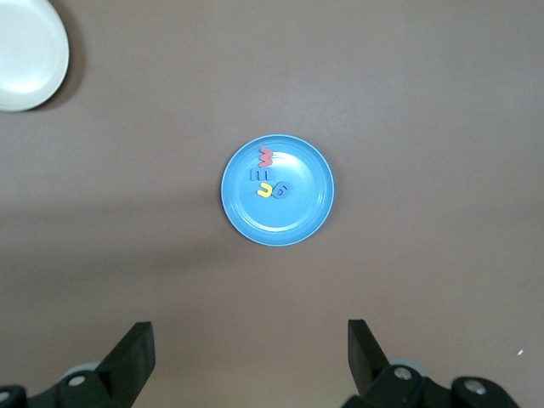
In this picture, how far from the camera is the sky blue plate in cm? approx. 60.2 cm
